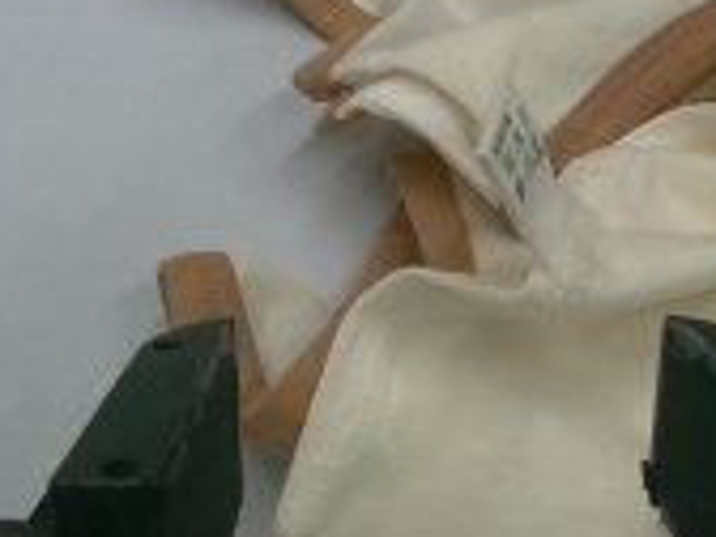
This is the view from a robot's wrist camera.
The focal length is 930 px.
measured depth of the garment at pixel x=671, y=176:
6.5 in
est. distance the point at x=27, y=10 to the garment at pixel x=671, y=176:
5.9 in
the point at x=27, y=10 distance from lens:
8.6 in
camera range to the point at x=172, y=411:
3.2 in
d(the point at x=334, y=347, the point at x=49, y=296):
2.9 in
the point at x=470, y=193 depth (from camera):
6.8 in
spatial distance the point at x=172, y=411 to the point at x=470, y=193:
4.1 in
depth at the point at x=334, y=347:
4.9 in
